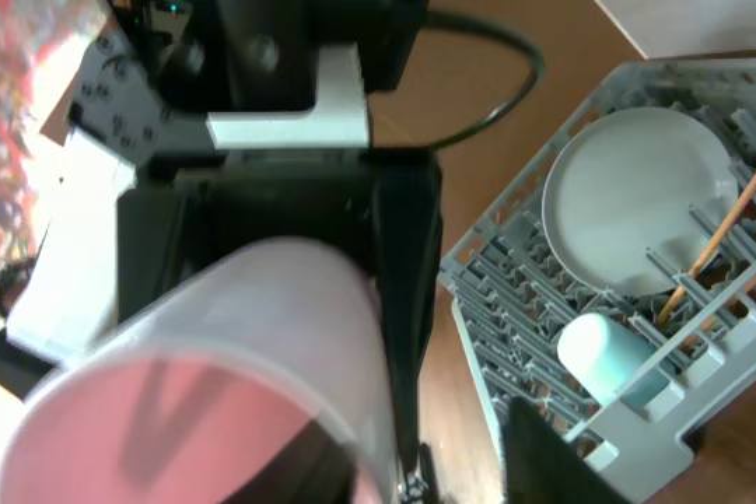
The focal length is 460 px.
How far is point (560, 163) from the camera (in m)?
0.45
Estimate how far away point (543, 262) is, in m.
0.60
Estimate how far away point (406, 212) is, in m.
0.15
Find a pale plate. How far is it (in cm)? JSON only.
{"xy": [641, 167], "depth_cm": 45.5}
